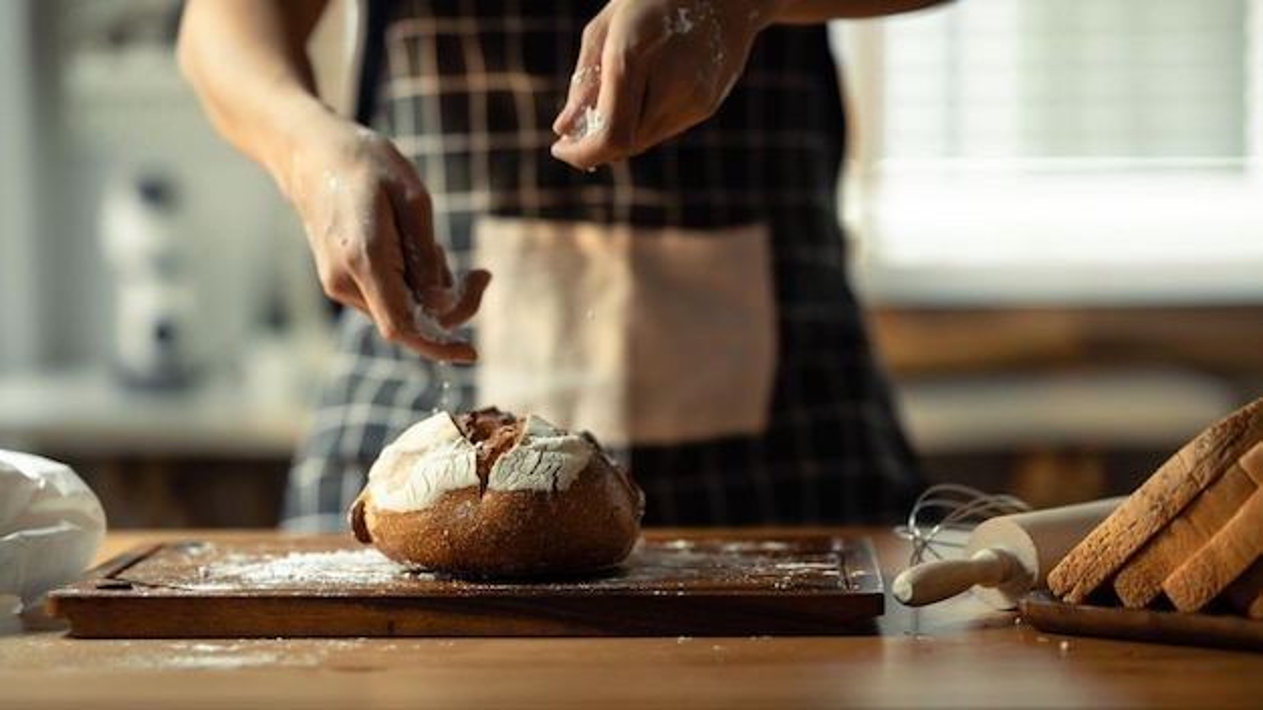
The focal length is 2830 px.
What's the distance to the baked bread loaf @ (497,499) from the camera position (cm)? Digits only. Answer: 154
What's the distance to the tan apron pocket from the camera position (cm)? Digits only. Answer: 202
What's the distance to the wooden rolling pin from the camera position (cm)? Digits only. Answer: 152
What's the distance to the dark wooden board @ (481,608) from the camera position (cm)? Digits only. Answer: 147
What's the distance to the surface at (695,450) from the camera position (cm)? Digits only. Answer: 205
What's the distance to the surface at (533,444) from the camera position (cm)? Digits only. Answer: 157
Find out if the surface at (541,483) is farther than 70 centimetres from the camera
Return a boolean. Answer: true
